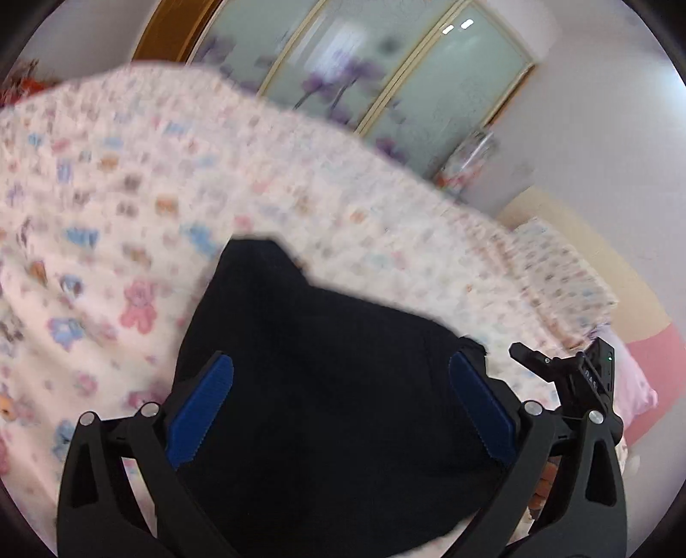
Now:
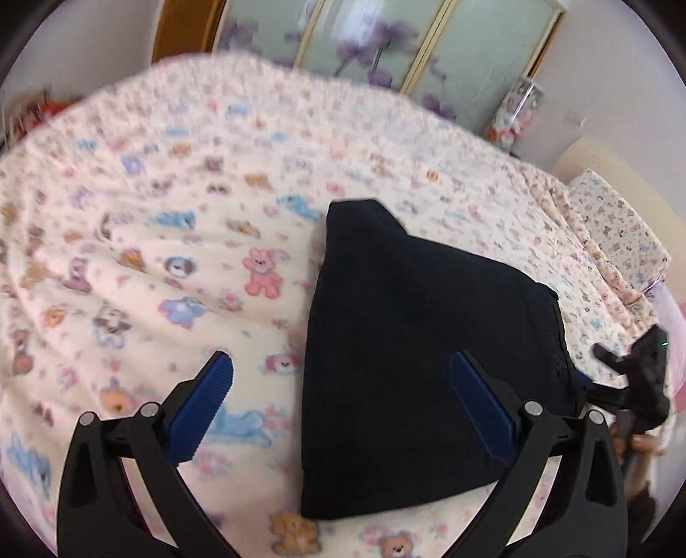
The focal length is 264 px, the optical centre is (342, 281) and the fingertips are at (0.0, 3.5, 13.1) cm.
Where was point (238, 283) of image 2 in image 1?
[115, 313]
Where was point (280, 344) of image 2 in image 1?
[145, 381]
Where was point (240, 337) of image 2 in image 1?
[109, 368]
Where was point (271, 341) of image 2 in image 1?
[136, 376]
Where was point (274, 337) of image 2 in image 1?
[139, 372]
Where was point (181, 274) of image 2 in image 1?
[71, 294]
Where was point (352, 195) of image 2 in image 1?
[259, 232]
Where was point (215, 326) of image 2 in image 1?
[90, 352]
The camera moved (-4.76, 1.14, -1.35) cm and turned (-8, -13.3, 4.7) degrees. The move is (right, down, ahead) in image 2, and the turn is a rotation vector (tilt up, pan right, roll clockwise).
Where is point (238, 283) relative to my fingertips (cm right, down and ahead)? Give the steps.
Match in image 1: (115, 313)
Lens distortion: too large to triangulate
Estimated depth: about 18.3 cm
Right of the camera: about -7.7 cm
Down from the camera: about 0.2 cm
From the fingertips = (right, down, depth) - fingertips = (-7.7, 0.2, 18.3) - (0.0, 3.5, 13.1) = (-7.7, -3.3, 5.2) cm
If I closed now, would that point be between the fingertips? no
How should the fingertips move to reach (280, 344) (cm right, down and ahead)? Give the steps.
Match in image 1: (145, 381)
Lens distortion: too large to triangulate
Estimated depth: about 17.3 cm
Right of the camera: about -4.3 cm
Down from the camera: about 4.3 cm
From the fingertips = (right, down, depth) - fingertips = (-4.3, 4.3, 17.3) - (0.0, 3.5, 13.1) = (-4.3, 0.8, 4.2) cm
If I closed now, would that point be between the fingertips? no
